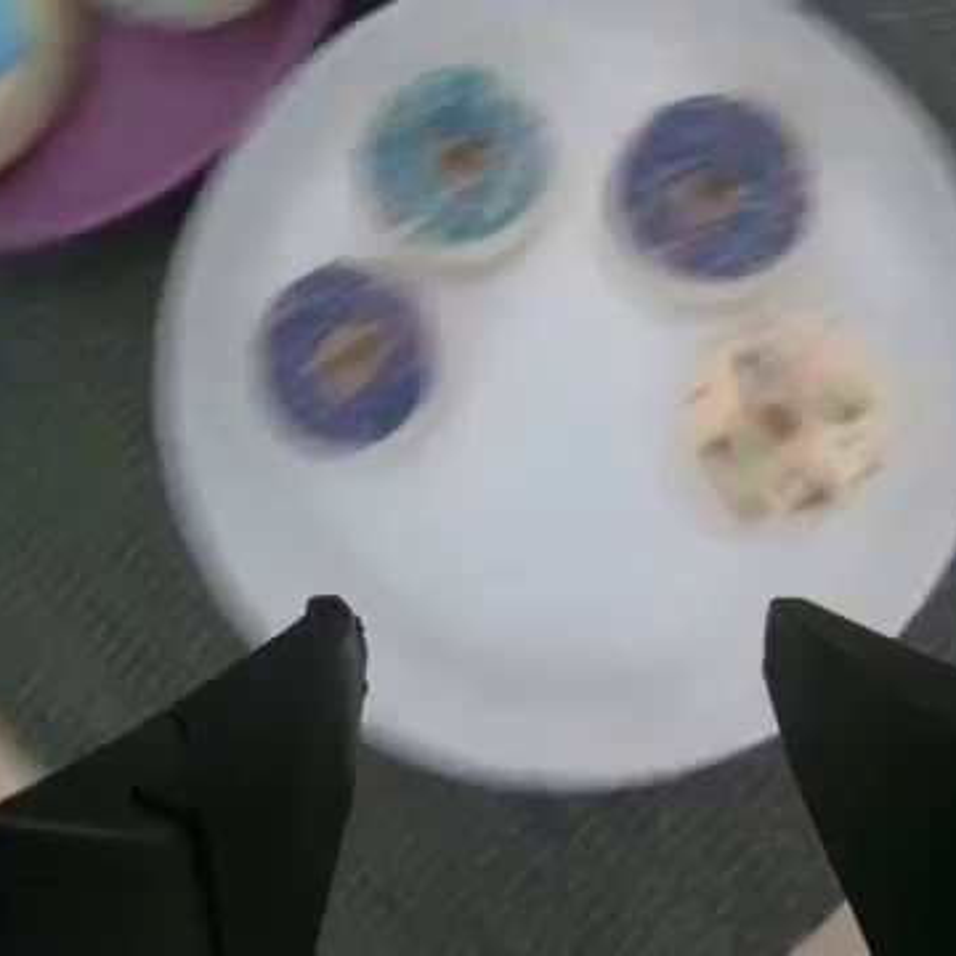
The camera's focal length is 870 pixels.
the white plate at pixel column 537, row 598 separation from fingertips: 12 centimeters.
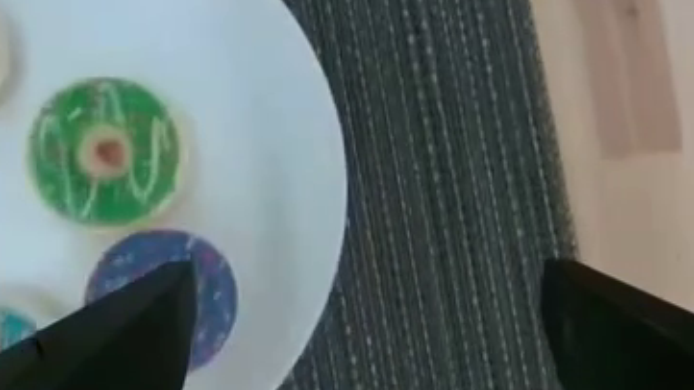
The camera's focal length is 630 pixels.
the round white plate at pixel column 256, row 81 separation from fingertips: 12 centimeters.
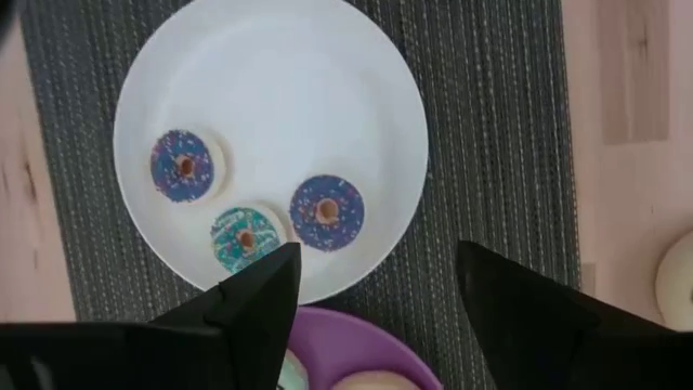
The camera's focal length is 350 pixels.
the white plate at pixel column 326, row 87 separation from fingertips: 15 centimeters.
